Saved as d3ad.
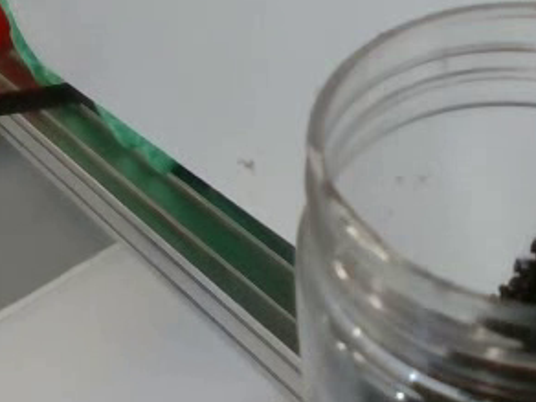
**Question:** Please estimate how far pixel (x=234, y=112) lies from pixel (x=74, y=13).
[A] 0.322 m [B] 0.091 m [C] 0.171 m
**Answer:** C

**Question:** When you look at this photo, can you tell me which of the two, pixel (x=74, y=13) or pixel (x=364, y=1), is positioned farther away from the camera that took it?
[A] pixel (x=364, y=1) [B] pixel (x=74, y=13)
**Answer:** B

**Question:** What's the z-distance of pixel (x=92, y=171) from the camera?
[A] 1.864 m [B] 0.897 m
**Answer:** B

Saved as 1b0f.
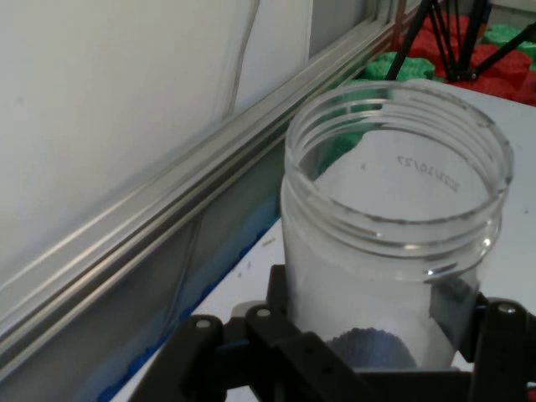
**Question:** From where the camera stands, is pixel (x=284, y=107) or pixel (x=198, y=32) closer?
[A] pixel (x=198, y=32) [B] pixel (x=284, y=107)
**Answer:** A

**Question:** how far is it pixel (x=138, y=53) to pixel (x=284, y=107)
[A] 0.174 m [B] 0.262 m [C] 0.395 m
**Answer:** B

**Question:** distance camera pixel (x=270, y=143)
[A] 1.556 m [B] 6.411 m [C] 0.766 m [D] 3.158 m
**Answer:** C

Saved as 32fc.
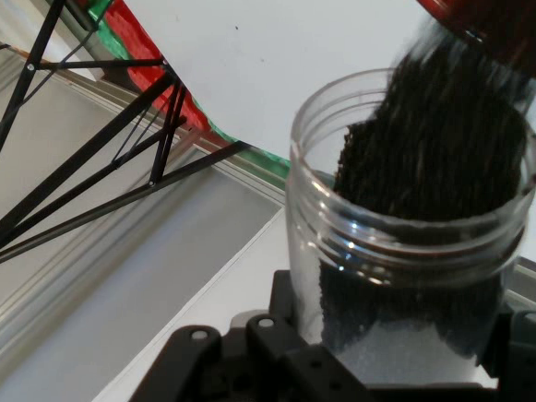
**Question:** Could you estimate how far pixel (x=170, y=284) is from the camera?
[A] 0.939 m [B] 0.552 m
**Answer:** A

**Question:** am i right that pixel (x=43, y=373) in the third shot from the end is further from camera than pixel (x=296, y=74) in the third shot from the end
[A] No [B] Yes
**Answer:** B

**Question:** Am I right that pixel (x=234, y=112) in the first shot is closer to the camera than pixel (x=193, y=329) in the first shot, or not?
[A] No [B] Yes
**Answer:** B

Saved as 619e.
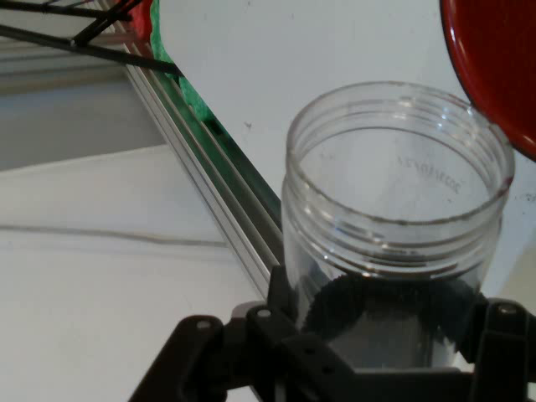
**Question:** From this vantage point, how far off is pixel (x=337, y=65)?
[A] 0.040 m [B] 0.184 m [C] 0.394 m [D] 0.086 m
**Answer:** C

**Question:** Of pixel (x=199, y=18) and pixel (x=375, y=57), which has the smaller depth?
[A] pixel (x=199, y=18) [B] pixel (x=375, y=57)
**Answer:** B

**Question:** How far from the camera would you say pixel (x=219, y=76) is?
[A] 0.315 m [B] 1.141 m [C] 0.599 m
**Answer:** C

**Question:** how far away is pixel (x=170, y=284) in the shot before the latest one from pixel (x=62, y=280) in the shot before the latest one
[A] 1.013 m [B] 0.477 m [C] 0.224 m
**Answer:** C

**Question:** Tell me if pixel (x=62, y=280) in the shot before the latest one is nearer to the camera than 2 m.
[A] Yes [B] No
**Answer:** A

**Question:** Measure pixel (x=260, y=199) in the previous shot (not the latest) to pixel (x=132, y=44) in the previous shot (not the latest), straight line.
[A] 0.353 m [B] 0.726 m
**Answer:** A

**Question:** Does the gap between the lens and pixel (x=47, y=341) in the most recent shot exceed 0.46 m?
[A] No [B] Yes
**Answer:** B

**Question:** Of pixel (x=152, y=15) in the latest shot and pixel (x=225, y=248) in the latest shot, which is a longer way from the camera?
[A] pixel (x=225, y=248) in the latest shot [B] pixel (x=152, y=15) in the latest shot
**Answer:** B

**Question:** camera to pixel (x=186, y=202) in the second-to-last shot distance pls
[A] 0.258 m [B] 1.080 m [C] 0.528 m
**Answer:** B

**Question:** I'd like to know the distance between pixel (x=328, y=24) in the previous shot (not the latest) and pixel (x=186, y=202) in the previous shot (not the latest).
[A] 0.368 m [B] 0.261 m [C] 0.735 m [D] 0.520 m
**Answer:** C

